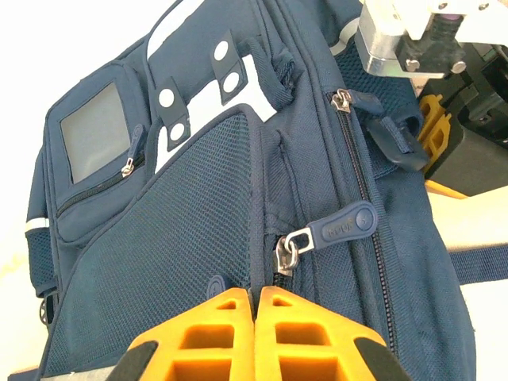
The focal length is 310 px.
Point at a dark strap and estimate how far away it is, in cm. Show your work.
Pixel: (479, 265)
Edges: (478, 248), (483, 281)
Span in pixels = √((483 − 478)² + (281 − 248)²) = 33 px
True span ≈ 2.4 cm
Distance = focal length × true span ÷ span in pixels = 310 × 2.4 ÷ 33 = 22.5 cm
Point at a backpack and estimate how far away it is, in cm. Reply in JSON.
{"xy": [236, 151], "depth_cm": 13.0}
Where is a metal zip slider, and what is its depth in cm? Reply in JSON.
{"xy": [135, 146], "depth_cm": 26.9}
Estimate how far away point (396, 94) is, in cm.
17.4
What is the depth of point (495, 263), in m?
0.23
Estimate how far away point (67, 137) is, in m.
0.33
